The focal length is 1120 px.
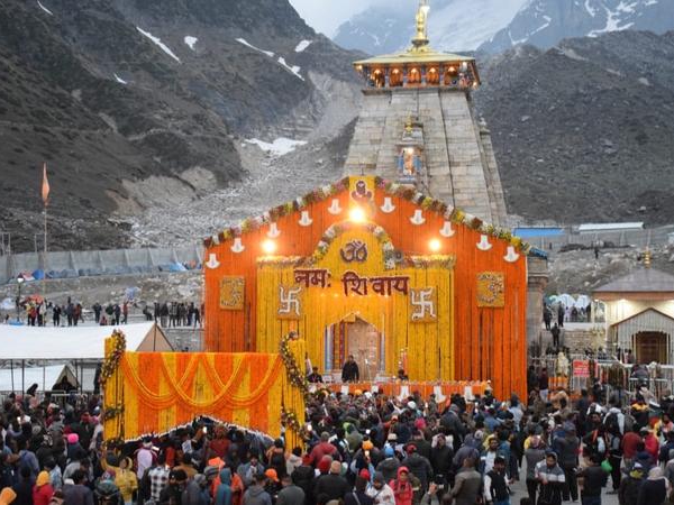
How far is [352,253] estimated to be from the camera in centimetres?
3025

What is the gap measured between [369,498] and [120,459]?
405cm

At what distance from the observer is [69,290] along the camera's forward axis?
59.1 meters

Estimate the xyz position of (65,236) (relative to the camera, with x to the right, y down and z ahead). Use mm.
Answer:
(-19112, -1148, 79340)

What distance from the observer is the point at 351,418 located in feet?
62.1

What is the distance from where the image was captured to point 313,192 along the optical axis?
30.7 m

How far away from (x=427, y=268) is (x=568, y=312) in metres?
21.4

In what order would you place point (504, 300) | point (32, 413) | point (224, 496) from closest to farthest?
point (224, 496), point (32, 413), point (504, 300)

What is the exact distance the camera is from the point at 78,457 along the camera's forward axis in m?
16.2

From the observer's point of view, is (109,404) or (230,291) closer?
(109,404)

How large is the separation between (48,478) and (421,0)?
29451 millimetres

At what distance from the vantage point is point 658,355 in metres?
36.8

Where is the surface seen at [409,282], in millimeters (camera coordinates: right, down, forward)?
(1914, 786, 29637)

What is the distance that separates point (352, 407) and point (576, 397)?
7.90 m

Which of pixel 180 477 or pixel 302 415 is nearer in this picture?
pixel 180 477

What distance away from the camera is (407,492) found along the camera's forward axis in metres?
14.4

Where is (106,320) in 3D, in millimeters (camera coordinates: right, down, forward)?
(-9140, 2691, 44572)

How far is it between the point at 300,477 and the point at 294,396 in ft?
15.9

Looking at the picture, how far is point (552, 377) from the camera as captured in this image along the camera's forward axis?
1202 inches

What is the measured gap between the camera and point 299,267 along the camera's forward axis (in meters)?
30.5

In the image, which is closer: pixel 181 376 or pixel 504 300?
pixel 181 376

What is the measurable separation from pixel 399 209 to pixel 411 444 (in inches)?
583

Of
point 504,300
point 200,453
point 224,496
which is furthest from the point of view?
point 504,300
